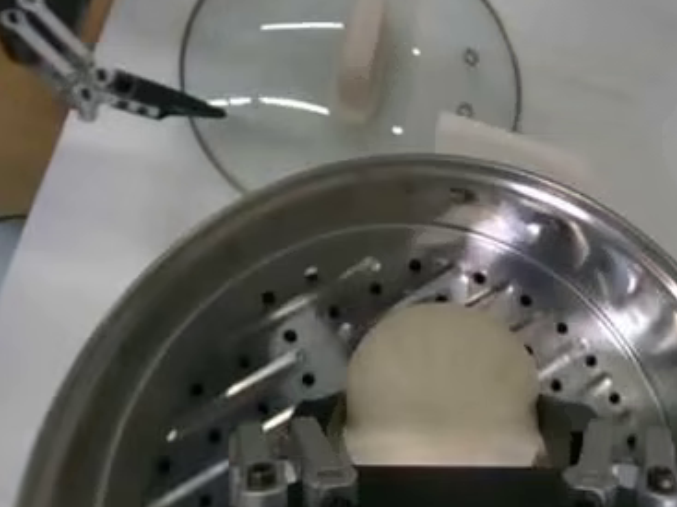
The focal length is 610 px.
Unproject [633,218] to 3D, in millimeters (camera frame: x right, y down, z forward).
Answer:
(248, -30, 482)

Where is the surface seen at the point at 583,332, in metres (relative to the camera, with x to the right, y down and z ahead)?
(0.118, 0.038, 0.277)

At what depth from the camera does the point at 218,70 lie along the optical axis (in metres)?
0.51

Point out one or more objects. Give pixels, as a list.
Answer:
- baozi [438, 384]
- tray [242, 424]

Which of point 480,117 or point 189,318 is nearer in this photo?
point 189,318

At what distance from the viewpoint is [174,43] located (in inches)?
20.13

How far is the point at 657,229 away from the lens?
48.0 cm

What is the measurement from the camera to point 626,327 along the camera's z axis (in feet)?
0.87

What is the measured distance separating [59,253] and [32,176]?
2.818ft

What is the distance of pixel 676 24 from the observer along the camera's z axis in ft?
1.78

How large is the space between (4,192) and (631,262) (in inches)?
48.26

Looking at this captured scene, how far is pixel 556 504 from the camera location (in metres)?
0.14

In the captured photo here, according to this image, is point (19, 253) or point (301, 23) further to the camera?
point (301, 23)

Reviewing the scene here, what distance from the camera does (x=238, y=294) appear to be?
276 mm

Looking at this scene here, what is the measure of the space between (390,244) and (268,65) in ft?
0.91

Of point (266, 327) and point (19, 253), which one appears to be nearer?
point (266, 327)

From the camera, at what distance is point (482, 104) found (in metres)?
0.50

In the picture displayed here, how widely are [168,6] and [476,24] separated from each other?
0.26m
